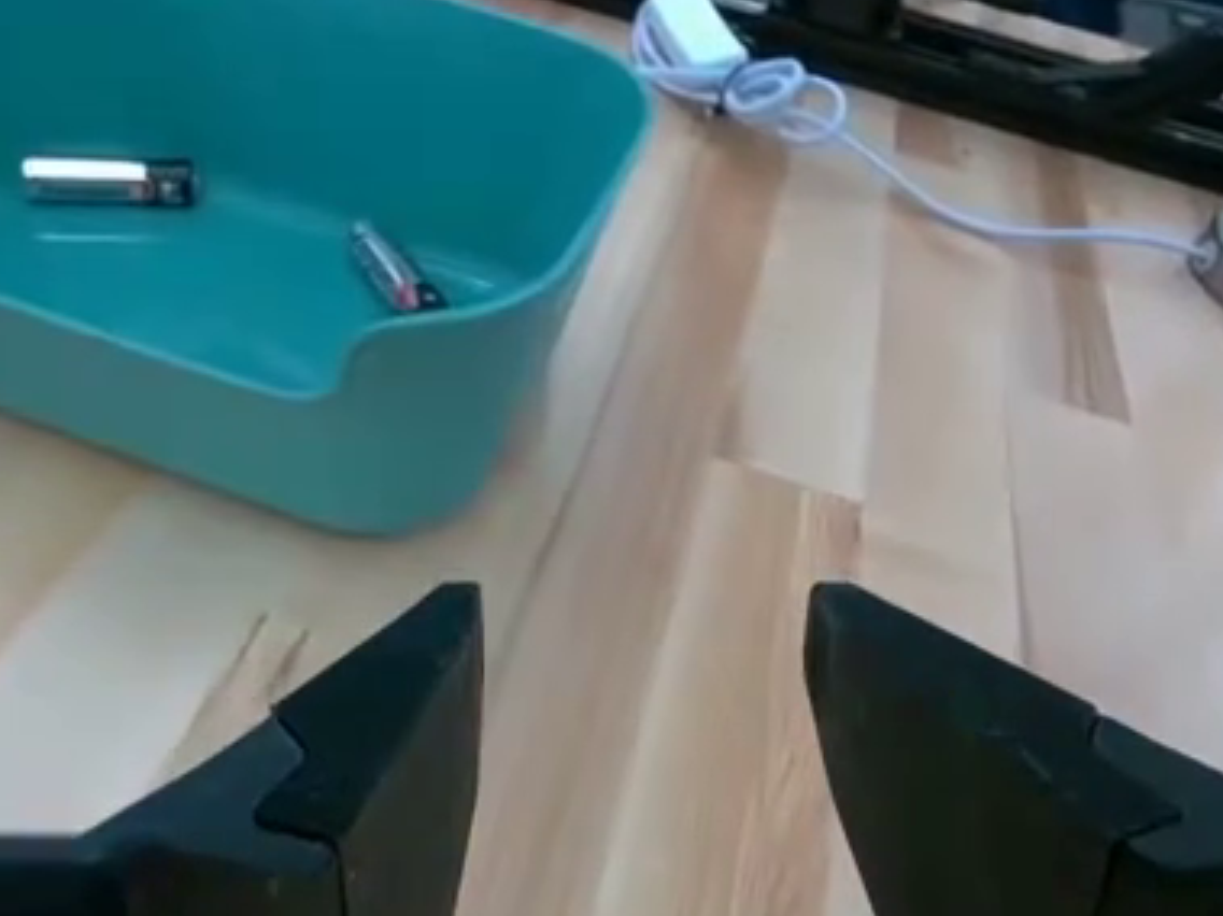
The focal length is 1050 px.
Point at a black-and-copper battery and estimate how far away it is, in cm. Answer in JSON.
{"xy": [66, 179], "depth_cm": 31.5}
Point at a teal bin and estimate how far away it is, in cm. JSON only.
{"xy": [137, 53], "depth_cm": 30.8}
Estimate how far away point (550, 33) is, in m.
0.281
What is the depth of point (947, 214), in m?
0.416
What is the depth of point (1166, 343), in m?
0.380
